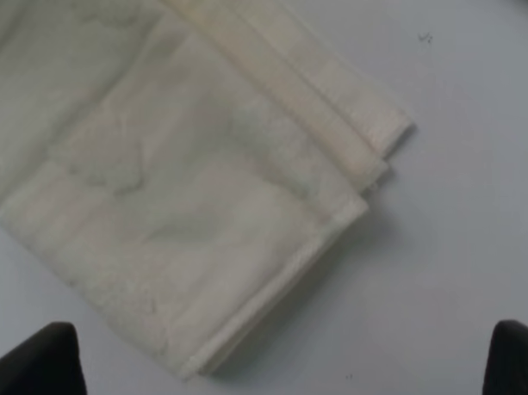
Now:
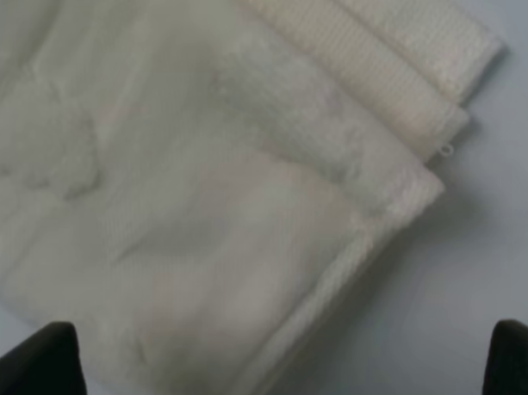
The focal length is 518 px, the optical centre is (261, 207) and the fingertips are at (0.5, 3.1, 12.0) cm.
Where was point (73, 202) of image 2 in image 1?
[120, 197]
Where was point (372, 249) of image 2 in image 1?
[321, 247]
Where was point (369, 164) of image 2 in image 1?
[323, 188]
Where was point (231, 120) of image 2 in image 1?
[237, 152]
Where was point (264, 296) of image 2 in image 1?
[246, 272]
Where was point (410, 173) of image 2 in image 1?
[349, 196]
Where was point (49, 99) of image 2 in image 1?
[113, 127]
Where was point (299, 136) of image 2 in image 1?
[281, 166]
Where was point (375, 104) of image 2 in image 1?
[330, 151]
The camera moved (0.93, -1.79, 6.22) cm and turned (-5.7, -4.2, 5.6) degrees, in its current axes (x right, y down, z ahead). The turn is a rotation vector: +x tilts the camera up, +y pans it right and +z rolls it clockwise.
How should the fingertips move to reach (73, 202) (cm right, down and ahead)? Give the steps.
Same point in image 1: (120, 197)
Lens distortion: small
Corrected for the turn = (120, 197) rotated by (5.7, 4.2, -5.6) degrees = (157, 158)
Parallax in x = 157 - 73 = 84 px
Pixels from centre = 157 - 261 = -104 px
Depth = (focal length × move right - pixels from centre × move ahead) / parallax = (518 × 0.93 - (-104) × 6.22) / 84 = (481.74 - (-646.88)) / 84 = 1128.62 / 84 = 13.4 cm
Right of the camera = (x - centre x) × depth / focal length = (73 - 261) × 13.4 / 518 = -4.9 cm
Down from the camera = (y - centre y) × depth / focal length = (202 - 207) × 13.4 / 518 = -0.1 cm
Offset = (right, down, depth) - fingertips = (-4.9, -0.1, 13.4) - (0.5, 3.1, 12.0) = (-5.4, -3.2, 1.4) cm
Would closing now pinch that exact spot? no
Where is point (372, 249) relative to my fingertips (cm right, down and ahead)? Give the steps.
Same point in image 1: (321, 247)
Lens distortion: small
Corrected for the turn = (321, 247) rotated by (5.7, 4.2, -5.6) degrees = (361, 188)
Parallax in y = 188 - 249 = -61 px
Pixels from centre = 188 - 207 = -19 px
Depth = (focal length × move down - pixels from centre × move ahead) / parallax = (518 × (-1.79) - (-19) × 6.22) / (-61) = (-927.22 - (-118.18)) / (-61) = -809.04 / (-61) = 13.3 cm
Right of the camera = (x - centre x) × depth / focal length = (372 - 261) × 13.3 / 518 = 2.9 cm
Down from the camera = (y - centre y) × depth / focal length = (249 - 207) × 13.3 / 518 = 1.1 cm
Offset = (right, down, depth) - fingertips = (2.9, 1.1, 13.3) - (0.5, 3.1, 12.0) = (2.4, -2.0, 1.3) cm
Would closing now pinch that exact spot? no
